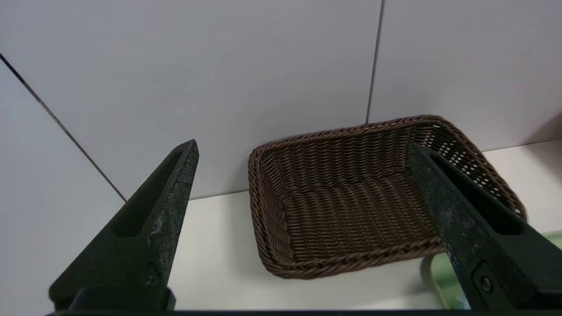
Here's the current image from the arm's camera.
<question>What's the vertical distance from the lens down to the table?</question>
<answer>The camera is at 0.385 m.</answer>
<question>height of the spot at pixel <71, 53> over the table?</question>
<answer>Its height is 0.278 m.</answer>
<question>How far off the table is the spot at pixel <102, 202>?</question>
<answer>Its height is 0.073 m.</answer>
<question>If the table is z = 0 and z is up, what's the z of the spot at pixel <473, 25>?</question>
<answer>It's 0.233 m up.</answer>
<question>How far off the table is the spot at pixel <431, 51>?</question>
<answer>It's 0.208 m up.</answer>
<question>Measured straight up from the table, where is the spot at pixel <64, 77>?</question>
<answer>Its height is 0.254 m.</answer>
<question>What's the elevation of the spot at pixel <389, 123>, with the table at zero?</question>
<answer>It's 0.107 m up.</answer>
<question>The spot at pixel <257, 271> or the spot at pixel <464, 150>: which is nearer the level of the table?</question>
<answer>It's the spot at pixel <257, 271>.</answer>
